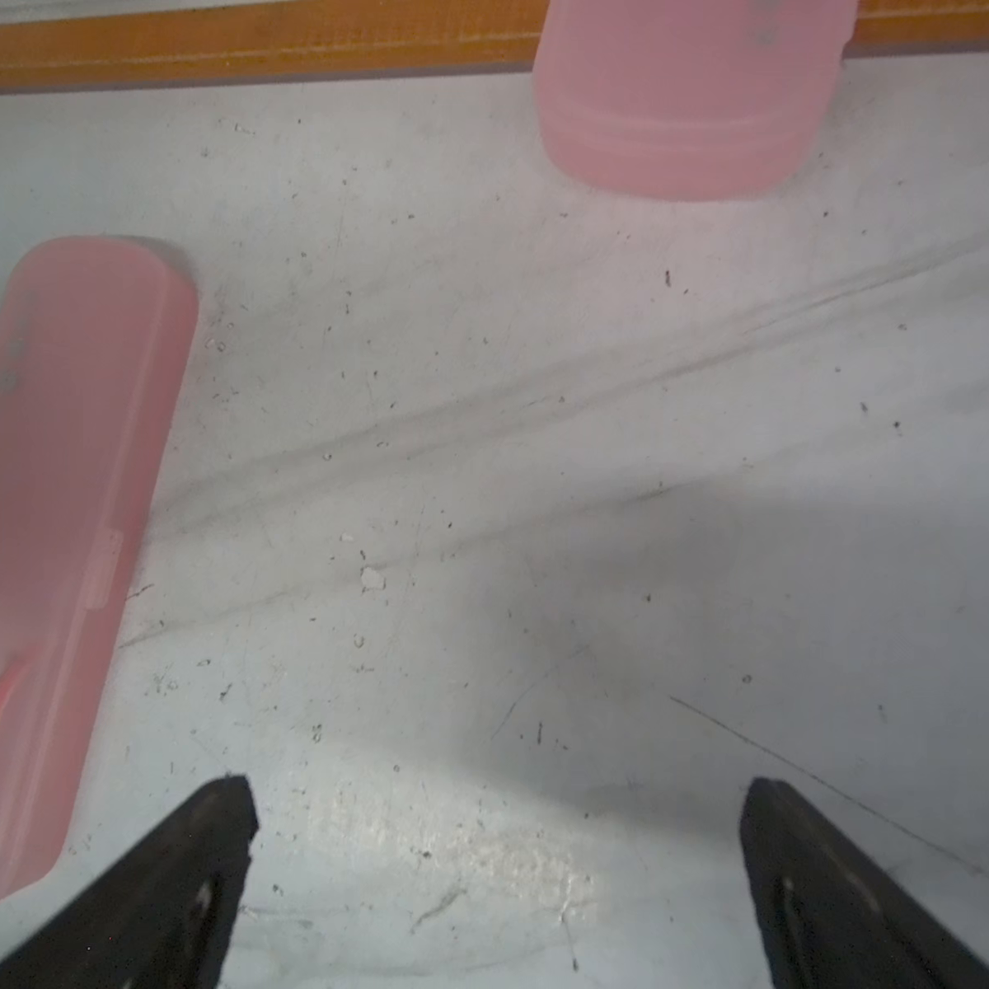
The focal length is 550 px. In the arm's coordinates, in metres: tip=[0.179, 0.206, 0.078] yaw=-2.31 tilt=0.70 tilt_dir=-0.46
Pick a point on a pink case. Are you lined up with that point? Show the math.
Pink case: at (10, 630)
Going straight down, the gripper lands at: (556, 734)
Error right in the picture ≈ -0.198 m
Error up in the picture ≈ 0.025 m
Picture right, in the arm's axes = (cos(yaw), sin(yaw)) = (cos(-2.31), sin(-2.31)) = (-0.674, -0.739)
Picture up, in the arm's axes = (-sin(yaw), cos(yaw)) = (0.739, -0.674)
Move = error right × picture right + error up × picture up = -0.198 × (-0.674, -0.739) + 0.025 × (0.739, -0.674) = (0.152, 0.129) m
Target = tip + move = (0.179, 0.206) + (0.152, 0.129) = (0.331, 0.335) m
Length of the move = √(0.152² + 0.129²) = 0.199 m
Lined up (within 0.02 m)? 0.199 ≥ 0.02, so no
